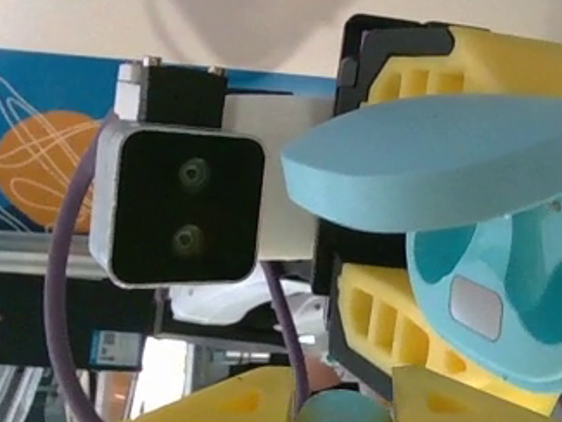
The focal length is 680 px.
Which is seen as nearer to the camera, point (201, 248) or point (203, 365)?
point (201, 248)

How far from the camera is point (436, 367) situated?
13.5 cm

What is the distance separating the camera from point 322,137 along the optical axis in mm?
109

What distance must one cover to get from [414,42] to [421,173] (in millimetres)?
76

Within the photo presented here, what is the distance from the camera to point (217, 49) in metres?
0.705

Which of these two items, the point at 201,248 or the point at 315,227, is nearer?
the point at 201,248

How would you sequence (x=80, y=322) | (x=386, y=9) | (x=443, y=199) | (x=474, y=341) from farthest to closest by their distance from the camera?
(x=80, y=322) → (x=386, y=9) → (x=474, y=341) → (x=443, y=199)

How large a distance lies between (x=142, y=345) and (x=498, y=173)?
0.953 m

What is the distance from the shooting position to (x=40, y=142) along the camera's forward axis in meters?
0.767

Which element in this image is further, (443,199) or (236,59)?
(236,59)

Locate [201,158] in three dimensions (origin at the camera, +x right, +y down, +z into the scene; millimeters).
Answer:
(-21, -14, 180)

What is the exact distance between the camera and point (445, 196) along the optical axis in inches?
3.24

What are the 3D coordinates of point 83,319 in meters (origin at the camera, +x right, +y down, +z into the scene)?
(-0.269, 0.146, 0.968)

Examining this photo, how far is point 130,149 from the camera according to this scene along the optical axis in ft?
0.563

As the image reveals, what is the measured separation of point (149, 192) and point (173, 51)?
56.0 cm

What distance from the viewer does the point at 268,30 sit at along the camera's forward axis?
693 mm

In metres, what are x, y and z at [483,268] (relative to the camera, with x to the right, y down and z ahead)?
(0.034, 0.010, 0.113)

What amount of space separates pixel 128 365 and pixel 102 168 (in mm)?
853

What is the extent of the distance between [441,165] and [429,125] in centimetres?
1.8

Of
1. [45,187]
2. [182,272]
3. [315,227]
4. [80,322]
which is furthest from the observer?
[80,322]

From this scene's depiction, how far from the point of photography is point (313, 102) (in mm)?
207

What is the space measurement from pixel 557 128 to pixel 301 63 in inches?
25.41

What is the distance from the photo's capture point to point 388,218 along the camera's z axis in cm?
8.6
